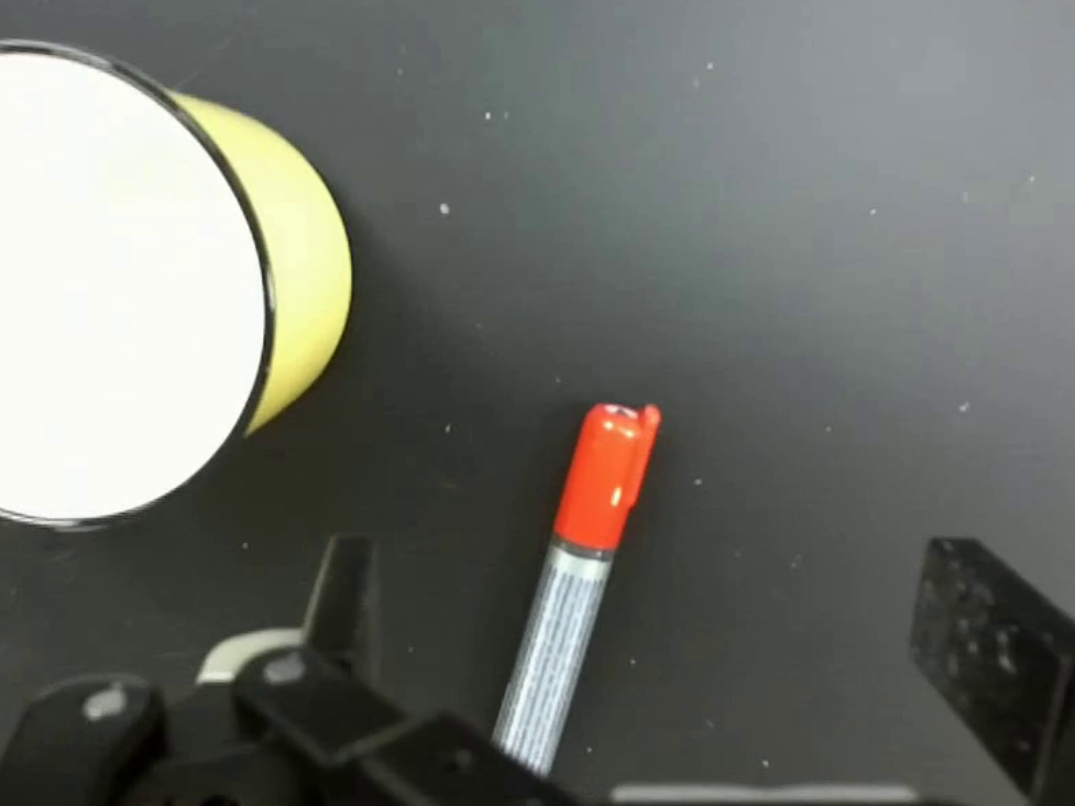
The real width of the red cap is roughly 19 millimeters.
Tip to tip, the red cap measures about 38 millimeters.
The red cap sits 261 millimeters from the camera.
